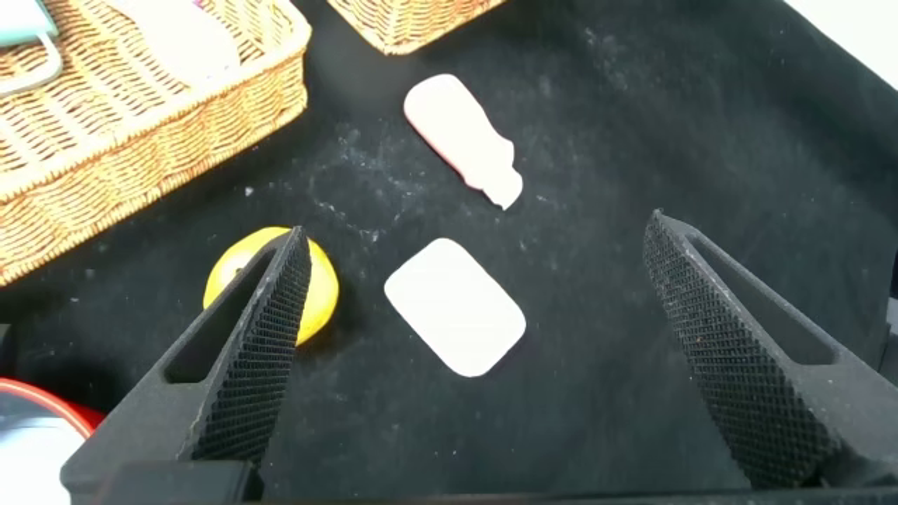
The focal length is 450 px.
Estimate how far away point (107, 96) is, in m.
0.30
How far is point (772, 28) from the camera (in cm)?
56.8
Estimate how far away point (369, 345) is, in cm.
28.7
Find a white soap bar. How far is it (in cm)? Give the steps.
Location: (463, 314)
Opposite edges: (411, 260), (502, 356)
Size in pixels = √((502 − 411)² + (356 − 260)²) = 132 px
Actual size ≈ 8.7 cm
Distance from the camera = focal length × actual size ÷ size in pixels = 450 × 8.7 ÷ 132 = 29.7 cm
